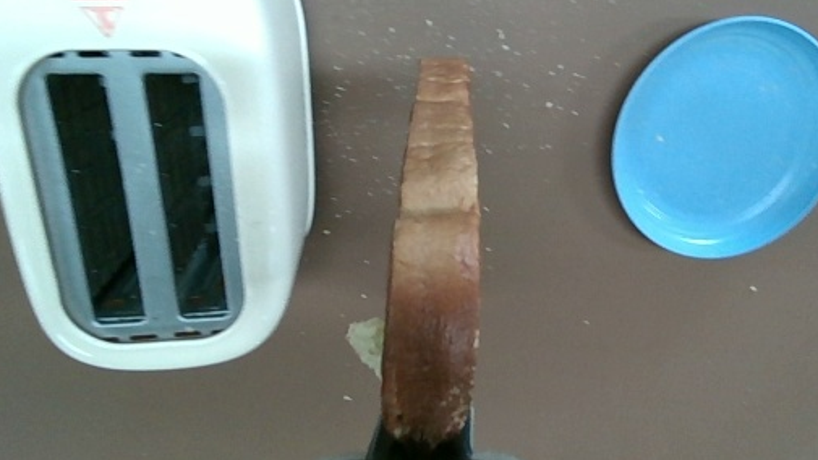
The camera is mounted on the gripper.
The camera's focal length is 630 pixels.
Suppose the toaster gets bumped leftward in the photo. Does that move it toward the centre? no
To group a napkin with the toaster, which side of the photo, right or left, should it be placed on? left
